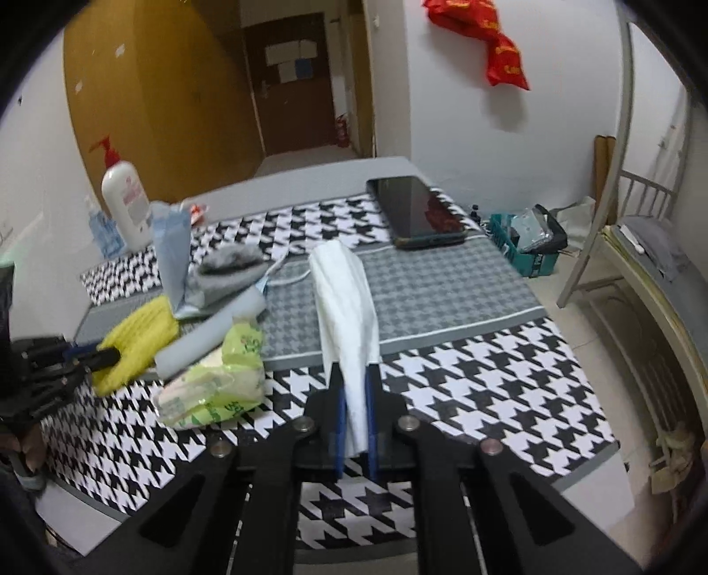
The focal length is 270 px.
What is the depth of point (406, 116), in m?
1.042
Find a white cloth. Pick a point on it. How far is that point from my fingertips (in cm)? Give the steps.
Where the fingertips would meet: at (356, 376), depth ~ 12.9 cm
White cloth: at (348, 320), depth ~ 11.4 cm
Ahead = object depth - fingertip depth = 11.4 - 12.9 = -1.5 cm
Right of the fingertips ~ -0.4 cm
Down from the fingertips ~ -2.8 cm
Straight-line distance = sqrt(ahead**2 + right**2 + down**2) = sqrt((-1.5)**2 + (-0.4)**2 + (-2.8)**2) = 3.2 cm
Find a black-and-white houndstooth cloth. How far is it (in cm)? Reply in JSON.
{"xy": [517, 386], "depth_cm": 14.8}
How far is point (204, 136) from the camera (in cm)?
151.3
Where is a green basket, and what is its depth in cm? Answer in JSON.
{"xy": [529, 264], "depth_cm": 122.0}
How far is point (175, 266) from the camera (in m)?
0.201
